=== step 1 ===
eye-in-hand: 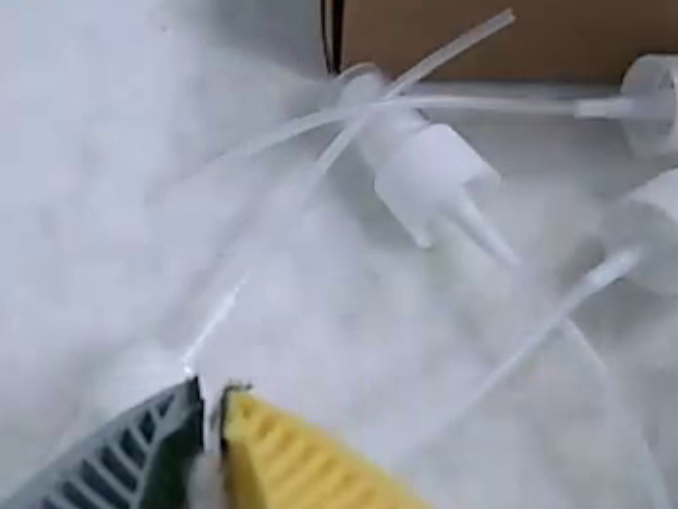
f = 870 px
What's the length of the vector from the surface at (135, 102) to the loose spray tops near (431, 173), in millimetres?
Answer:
About 76 millimetres apart.
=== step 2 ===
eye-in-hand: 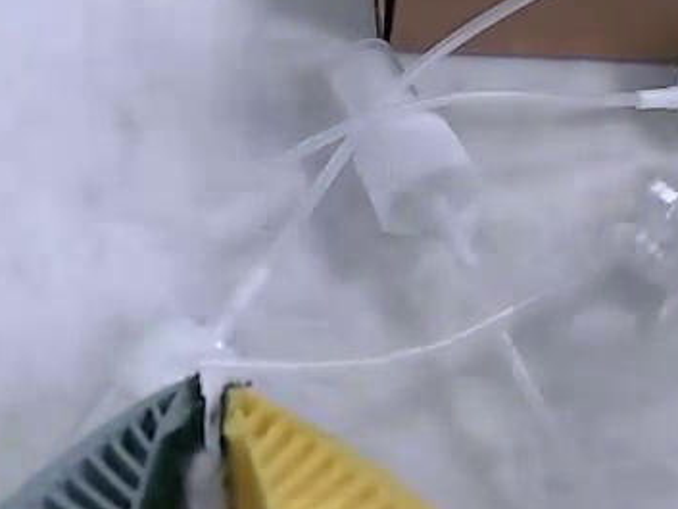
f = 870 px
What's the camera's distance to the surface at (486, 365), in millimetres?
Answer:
It's about 173 millimetres away.
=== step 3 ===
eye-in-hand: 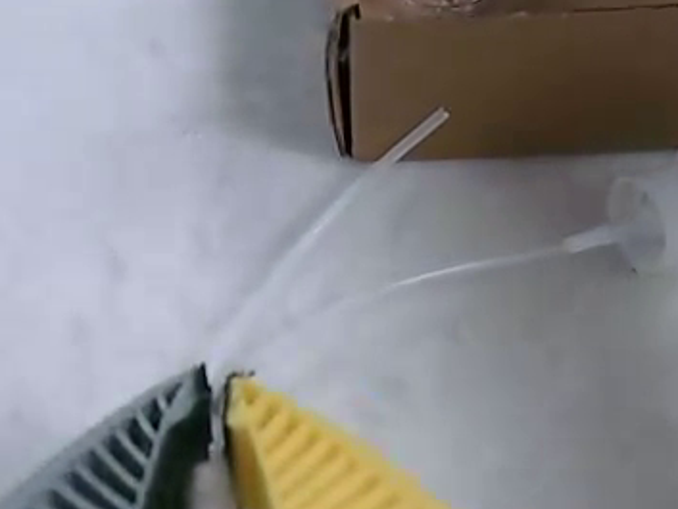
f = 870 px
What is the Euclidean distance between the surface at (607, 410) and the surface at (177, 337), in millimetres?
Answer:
Straight line: 104 millimetres.
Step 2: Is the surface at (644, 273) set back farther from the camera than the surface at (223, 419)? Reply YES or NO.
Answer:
YES.
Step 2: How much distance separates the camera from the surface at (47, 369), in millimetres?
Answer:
165 millimetres, roughly.
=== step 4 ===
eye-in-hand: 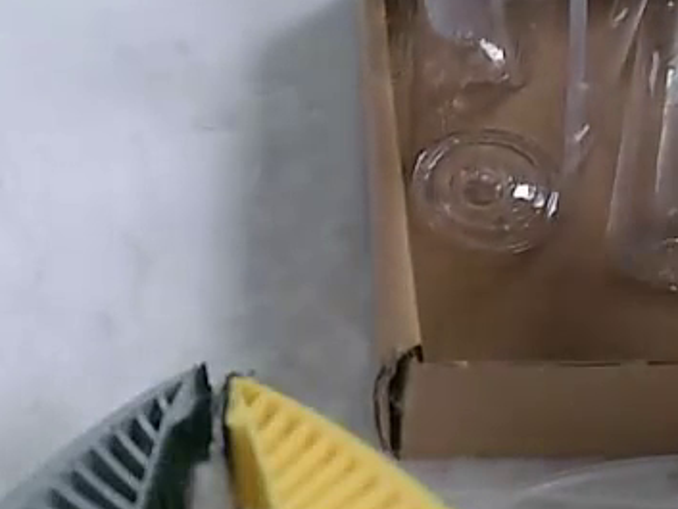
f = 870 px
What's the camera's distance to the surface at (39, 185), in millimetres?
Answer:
Somewhere near 247 millimetres.
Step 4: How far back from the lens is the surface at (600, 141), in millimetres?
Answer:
It's 262 millimetres away.
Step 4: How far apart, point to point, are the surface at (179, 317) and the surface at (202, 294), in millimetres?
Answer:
~9 millimetres
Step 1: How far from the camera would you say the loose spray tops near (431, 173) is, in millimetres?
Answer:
Close to 200 millimetres.
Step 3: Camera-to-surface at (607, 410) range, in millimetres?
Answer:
Roughly 209 millimetres.
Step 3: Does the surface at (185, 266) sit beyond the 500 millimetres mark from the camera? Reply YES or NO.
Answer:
NO.
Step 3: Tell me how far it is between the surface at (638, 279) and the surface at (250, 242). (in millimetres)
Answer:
About 98 millimetres.
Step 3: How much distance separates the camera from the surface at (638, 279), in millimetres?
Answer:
I'd estimate 225 millimetres.
